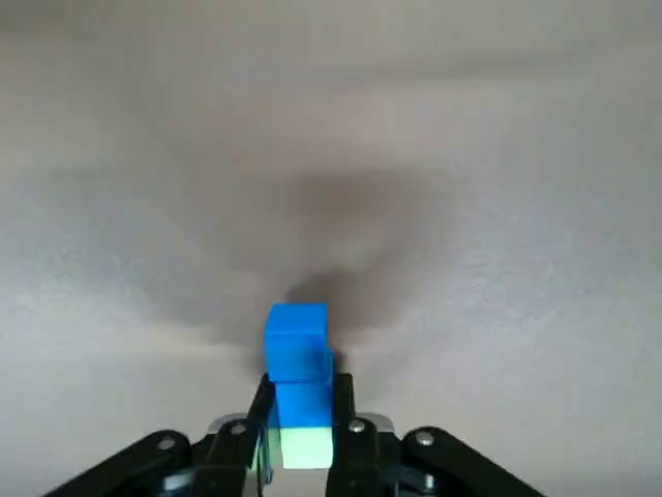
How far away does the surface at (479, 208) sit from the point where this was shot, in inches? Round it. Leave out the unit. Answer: 5
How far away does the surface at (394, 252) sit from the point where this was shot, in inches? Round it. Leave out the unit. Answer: 6
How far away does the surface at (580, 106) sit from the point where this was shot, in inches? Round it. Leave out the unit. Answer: 5
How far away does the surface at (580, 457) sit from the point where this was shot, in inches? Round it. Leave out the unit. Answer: 7
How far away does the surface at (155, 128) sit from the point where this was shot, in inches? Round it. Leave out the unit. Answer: 5
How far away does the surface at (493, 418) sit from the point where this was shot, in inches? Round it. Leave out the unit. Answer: 6
